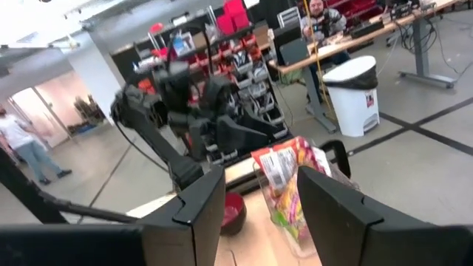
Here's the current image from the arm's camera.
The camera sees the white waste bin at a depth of one hundred ninety-one centimetres.
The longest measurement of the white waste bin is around sixty-two centimetres.
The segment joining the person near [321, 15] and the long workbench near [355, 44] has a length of eighty centimetres.
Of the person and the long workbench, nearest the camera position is the long workbench.
